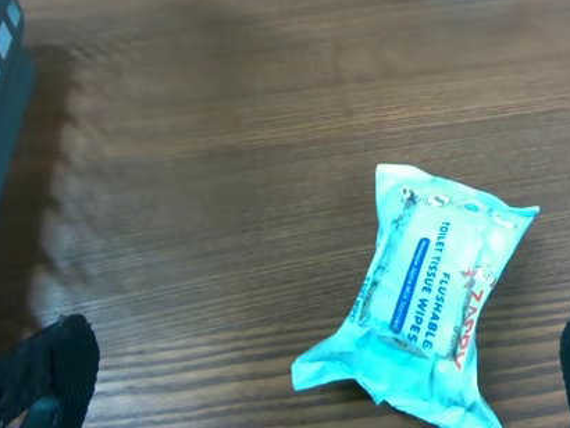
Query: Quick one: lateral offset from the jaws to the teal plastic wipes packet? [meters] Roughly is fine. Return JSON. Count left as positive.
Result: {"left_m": -0.03}
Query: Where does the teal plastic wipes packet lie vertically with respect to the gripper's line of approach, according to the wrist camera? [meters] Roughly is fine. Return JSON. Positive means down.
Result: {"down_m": 0.06}
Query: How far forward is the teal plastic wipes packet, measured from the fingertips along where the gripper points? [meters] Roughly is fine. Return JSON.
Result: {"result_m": 0.06}
